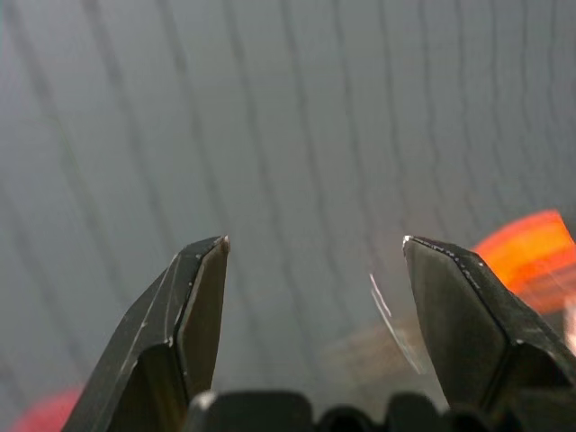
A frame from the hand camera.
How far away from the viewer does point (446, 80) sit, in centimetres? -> Around 20.2 centimetres.
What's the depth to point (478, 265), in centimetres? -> That's 7.8 centimetres.
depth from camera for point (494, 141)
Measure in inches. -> That's 9.3 inches.
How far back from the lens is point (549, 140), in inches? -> The depth is 10.3 inches.
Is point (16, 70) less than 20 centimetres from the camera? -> yes
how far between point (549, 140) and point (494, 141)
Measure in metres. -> Straight line: 0.064 metres.
